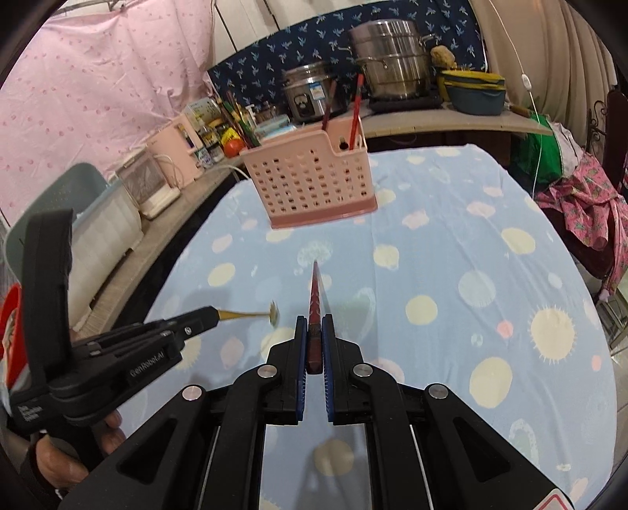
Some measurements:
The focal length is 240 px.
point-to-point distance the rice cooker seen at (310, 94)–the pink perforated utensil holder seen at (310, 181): 710 mm.
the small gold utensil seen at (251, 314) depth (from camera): 293 mm.
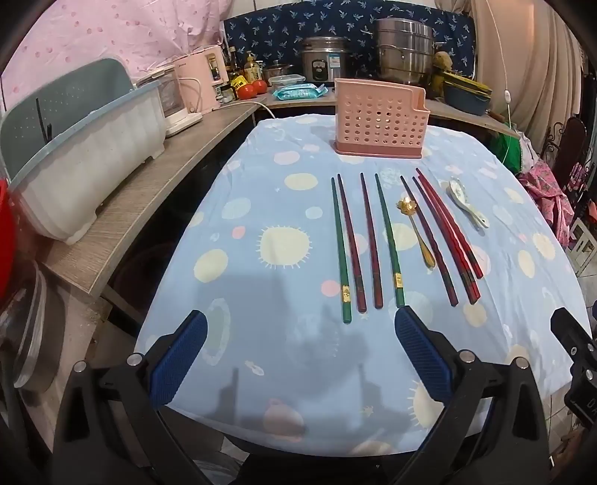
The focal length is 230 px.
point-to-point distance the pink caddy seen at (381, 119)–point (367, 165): 94 mm.
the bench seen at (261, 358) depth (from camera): 188 mm.
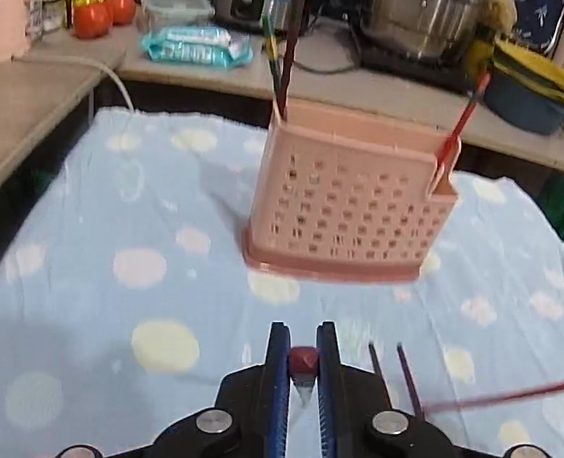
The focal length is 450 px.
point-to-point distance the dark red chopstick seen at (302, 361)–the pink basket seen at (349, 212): 281 mm.
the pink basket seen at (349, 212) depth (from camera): 389 mm.
